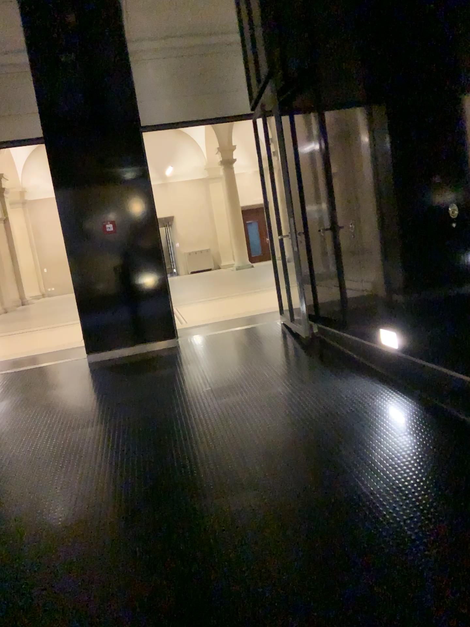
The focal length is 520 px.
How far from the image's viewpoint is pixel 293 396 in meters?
3.81

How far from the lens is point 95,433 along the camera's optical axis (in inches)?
145

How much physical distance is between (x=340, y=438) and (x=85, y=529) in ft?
4.93

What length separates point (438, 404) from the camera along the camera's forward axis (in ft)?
11.4

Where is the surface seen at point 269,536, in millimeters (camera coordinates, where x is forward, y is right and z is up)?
(2301, 156, -1014)

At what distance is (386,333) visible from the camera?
3975mm

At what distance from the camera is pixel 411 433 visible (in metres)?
3.13

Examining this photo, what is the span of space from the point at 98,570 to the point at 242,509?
72cm

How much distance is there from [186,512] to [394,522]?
39.1 inches

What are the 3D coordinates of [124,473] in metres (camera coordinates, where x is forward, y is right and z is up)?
(3.11, -0.65, -0.99)

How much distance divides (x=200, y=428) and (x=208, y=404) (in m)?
0.38

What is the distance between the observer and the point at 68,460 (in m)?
3.31

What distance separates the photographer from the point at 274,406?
3.69m

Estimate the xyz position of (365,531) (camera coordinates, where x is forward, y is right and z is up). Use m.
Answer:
(2.24, 0.56, -0.96)

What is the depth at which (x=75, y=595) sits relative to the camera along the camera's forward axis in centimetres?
211

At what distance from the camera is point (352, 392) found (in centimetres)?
379
